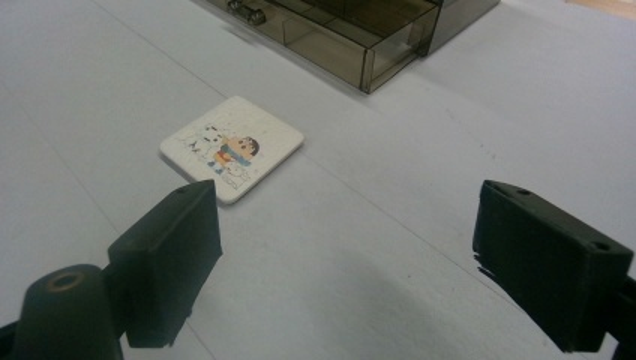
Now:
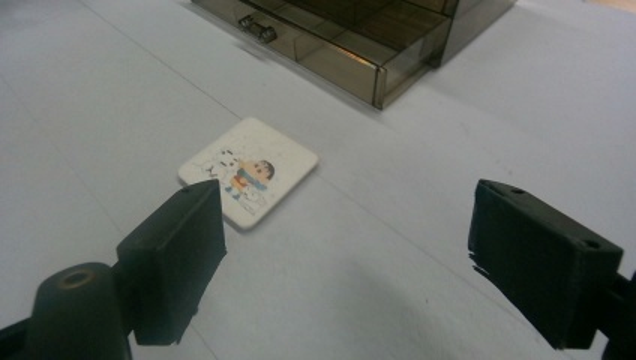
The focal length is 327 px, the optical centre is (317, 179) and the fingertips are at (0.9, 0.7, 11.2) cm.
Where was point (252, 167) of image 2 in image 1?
[236, 143]
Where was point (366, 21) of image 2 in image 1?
[356, 10]
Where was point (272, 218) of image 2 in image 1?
[255, 193]
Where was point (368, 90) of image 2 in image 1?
[355, 74]
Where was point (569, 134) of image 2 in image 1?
[552, 123]
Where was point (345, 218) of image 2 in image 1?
[330, 195]
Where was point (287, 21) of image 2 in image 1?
[277, 3]
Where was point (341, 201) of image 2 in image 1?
[326, 179]
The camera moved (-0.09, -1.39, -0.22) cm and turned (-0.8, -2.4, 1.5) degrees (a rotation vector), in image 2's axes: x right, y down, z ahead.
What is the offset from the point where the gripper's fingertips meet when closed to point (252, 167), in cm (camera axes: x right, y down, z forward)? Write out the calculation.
Same point in image 1: (236, 143)
Lens distortion: small
With the camera's turn undone = (236, 143) rotated by (0.8, 2.4, -1.5) degrees = (249, 141)
Disparity in y = 141 - 167 = -26 px
Pixels from centre = 141 - 179 = -38 px
Depth = (focal length × move down - pixels from centre × move ahead) / disparity = (327 × (-1.39) - (-38) × (-0.22)) / (-26) = (-454.53 - 8.36) / (-26) = -462.89 / (-26) = 17.8 cm
Right of the camera = (x - centre x) × depth / focal length = (252 - 317) × 17.8 / 327 = -3.5 cm
Down from the camera = (y - centre y) × depth / focal length = (167 - 179) × 17.8 / 327 = -0.7 cm
From the fingertips = (right, down, depth) - fingertips = (-3.5, -0.7, 17.8) - (0.9, 0.7, 11.2) = (-4.4, -1.4, 6.6) cm
If I closed now, would that point be between the fingertips? no
